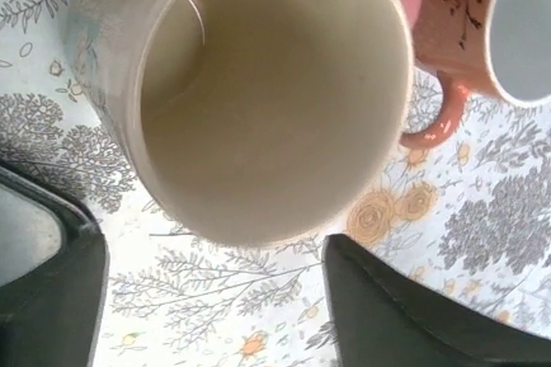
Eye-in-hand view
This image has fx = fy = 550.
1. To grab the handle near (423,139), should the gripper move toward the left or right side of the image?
Right
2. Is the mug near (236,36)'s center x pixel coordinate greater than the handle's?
No
